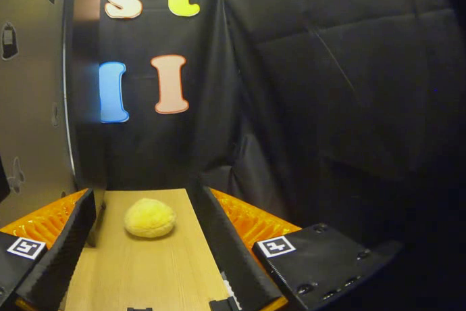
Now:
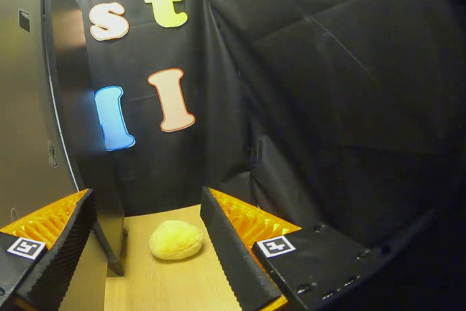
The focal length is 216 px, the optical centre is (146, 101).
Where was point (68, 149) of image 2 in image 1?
[69, 114]
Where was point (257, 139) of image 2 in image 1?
[243, 136]
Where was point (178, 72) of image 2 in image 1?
[181, 59]
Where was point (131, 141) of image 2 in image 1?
[125, 117]
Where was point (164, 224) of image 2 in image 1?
[141, 201]
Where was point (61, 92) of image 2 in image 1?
[72, 61]
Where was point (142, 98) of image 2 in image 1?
[142, 78]
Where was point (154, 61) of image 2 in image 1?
[160, 45]
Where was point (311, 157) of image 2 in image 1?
[289, 161]
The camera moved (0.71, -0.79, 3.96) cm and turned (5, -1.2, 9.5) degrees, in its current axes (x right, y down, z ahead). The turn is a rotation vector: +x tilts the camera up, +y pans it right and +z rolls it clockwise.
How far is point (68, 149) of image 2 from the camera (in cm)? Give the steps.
Match in image 1: (69, 114)
Lens distortion: too large to triangulate
Estimated depth ≈ 35.7 cm
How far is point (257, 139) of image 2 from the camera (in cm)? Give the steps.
Match in image 1: (243, 136)
Lens distortion: too large to triangulate
Estimated depth ≈ 83.0 cm
